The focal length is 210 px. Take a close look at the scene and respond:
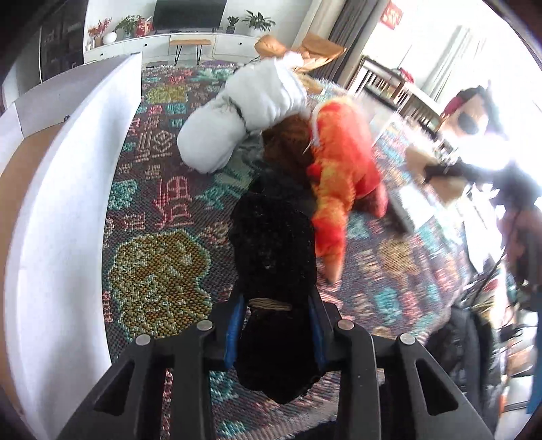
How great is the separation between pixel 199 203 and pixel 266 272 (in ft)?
0.40

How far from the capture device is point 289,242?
11.5cm

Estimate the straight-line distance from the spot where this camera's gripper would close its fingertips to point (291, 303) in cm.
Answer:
2.8

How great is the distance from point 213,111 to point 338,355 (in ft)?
0.72

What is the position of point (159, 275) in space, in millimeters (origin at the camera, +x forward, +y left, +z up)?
(148, 93, -35)

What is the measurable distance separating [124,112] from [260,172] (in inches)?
8.31

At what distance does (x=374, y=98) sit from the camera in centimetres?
28.8

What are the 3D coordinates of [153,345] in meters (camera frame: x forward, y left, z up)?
(0.063, 0.047, -0.044)

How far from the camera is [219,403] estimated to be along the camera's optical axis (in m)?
0.11

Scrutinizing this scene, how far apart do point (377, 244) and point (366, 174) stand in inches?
3.68

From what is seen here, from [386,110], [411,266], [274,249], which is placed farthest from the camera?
[386,110]

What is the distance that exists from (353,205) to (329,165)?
9.7 cm

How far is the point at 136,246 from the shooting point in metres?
0.15

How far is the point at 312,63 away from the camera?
148.8 centimetres

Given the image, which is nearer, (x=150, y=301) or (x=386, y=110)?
(x=150, y=301)

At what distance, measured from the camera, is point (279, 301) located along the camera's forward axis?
105mm

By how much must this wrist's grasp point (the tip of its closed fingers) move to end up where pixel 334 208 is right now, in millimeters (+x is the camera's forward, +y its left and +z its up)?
(48, -54, 55)

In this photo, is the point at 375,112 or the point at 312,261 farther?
the point at 375,112

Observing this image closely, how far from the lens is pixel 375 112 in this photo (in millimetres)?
307

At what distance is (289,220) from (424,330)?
23.5 centimetres

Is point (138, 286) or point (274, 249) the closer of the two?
point (274, 249)

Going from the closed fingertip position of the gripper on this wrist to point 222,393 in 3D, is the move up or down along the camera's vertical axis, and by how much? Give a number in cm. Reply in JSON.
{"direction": "down", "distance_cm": 8.4}

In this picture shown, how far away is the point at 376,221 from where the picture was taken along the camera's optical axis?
0.26 m

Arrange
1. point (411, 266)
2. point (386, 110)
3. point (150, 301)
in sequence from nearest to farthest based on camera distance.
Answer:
point (150, 301)
point (411, 266)
point (386, 110)

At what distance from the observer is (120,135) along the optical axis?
0.19m

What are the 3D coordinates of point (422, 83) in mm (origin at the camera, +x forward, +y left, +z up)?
(1781, -2072, 2075)

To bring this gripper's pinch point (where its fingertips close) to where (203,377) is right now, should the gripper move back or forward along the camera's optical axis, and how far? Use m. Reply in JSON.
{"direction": "back", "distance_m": 0.078}
